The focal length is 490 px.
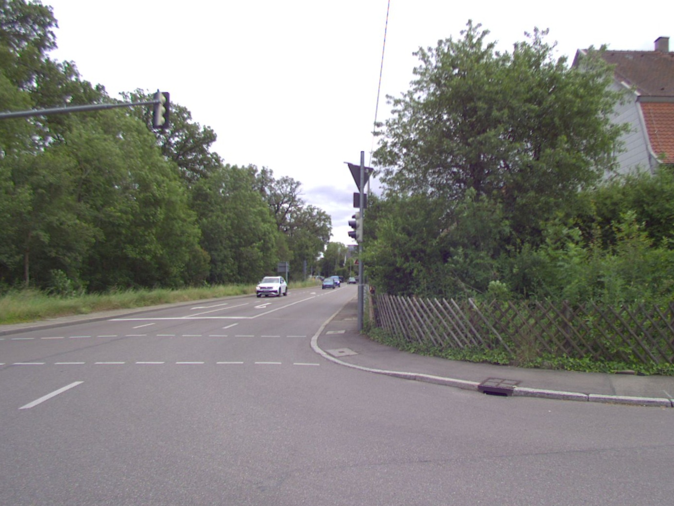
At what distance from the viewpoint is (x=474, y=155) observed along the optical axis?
1024cm

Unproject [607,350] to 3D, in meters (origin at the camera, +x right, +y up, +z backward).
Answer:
(4.42, -1.55, -7.76)

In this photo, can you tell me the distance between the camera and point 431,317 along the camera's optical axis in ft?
33.7

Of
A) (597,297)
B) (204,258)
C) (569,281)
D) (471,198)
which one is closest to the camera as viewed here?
(597,297)

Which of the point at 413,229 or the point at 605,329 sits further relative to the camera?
the point at 413,229

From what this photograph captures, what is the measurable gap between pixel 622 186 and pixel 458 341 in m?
7.56

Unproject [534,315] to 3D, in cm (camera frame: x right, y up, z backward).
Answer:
(336, -103, -812)

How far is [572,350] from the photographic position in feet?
25.5

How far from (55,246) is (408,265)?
21.7 metres

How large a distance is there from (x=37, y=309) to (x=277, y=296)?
73.9 ft

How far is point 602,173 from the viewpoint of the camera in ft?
34.2

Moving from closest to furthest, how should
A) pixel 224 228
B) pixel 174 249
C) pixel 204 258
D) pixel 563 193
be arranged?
pixel 563 193
pixel 174 249
pixel 204 258
pixel 224 228

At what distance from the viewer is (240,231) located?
58.1 m

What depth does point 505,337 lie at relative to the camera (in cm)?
885

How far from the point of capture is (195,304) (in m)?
28.7

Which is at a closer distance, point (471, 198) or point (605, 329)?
point (605, 329)

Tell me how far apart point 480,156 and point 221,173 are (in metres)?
47.0

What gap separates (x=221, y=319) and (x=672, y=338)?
14561 mm

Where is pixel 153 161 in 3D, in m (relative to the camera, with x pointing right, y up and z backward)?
(-14.45, 7.03, -39.40)

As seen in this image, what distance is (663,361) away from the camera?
7.30m

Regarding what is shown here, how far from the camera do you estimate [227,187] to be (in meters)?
53.4

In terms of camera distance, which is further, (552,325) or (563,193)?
(563,193)

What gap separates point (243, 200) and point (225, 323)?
38490 millimetres
